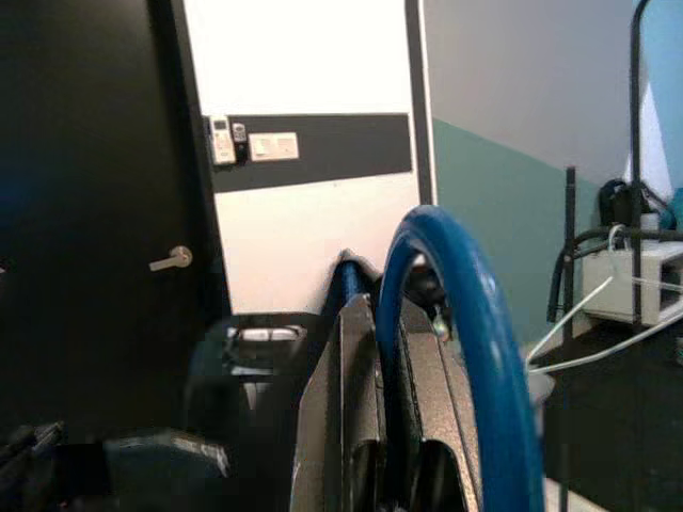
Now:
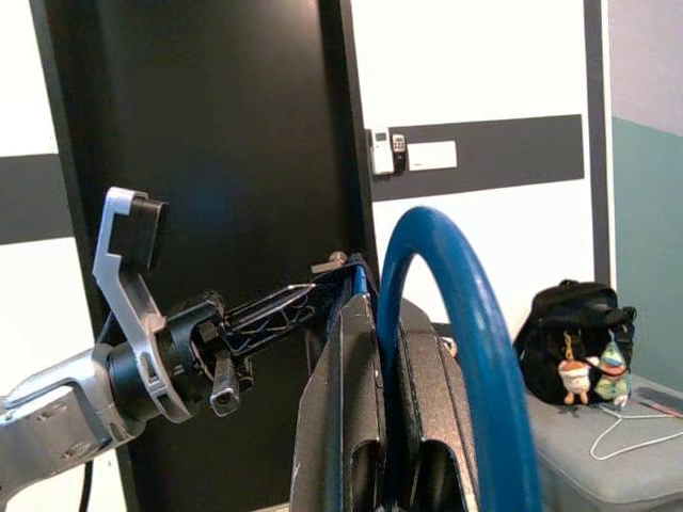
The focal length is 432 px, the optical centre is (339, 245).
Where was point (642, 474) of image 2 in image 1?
hidden
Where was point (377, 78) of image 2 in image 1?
[213, 63]
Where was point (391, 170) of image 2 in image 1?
[232, 160]
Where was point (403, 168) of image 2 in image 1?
[246, 158]
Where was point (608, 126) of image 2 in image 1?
[430, 125]
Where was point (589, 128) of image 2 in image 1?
[415, 127]
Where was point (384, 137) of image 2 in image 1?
[224, 125]
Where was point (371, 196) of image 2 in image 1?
[213, 187]
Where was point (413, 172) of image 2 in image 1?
[256, 162]
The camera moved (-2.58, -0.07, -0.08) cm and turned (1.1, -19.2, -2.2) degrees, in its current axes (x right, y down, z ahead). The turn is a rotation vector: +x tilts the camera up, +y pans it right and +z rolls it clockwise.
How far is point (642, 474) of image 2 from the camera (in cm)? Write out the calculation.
In image 1: hidden, so can't triangulate
Depth ≈ 88.8 cm
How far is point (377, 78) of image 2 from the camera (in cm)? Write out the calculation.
In image 1: (213, 63)
Lens distortion: small
Corrected for the turn = (213, 63) rotated by (-1.1, 19.2, 2.2) degrees = (368, 77)
Shift in x = 368 − 377 = -9 px, too small to triangulate
Depth ≈ 123.9 cm
